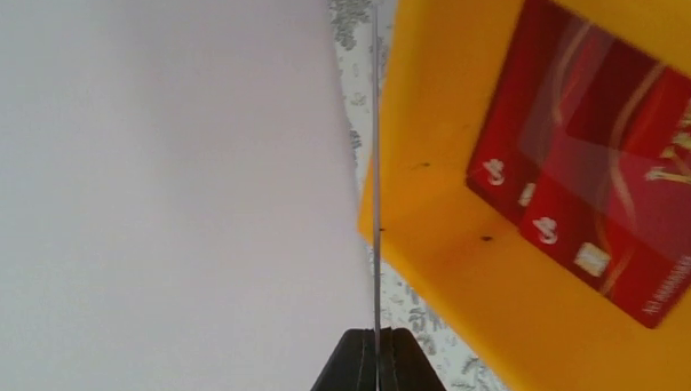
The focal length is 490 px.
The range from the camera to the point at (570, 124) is 14.5 centimetres.
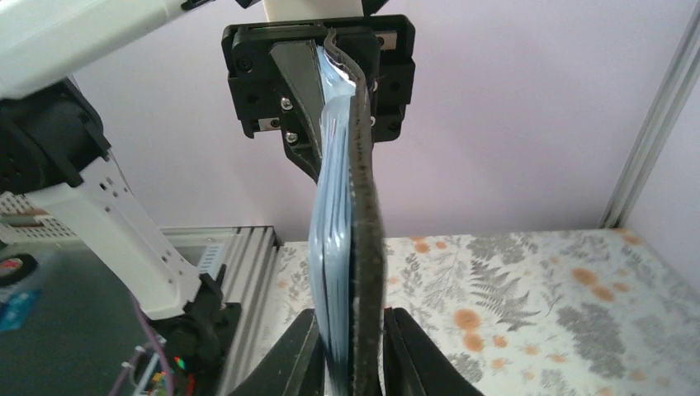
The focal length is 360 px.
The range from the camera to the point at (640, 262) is 63.5 centimetres.
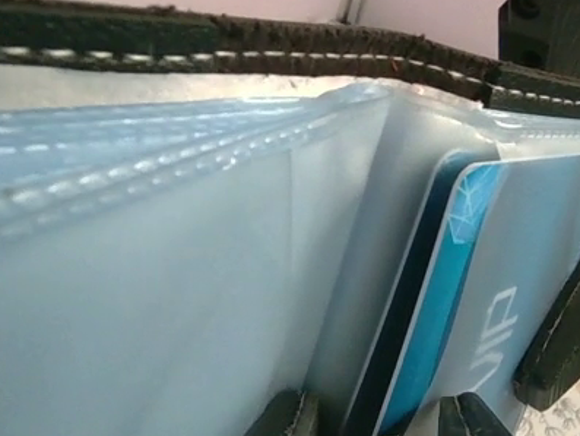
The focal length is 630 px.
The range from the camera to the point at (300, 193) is 7.2 centimetres.
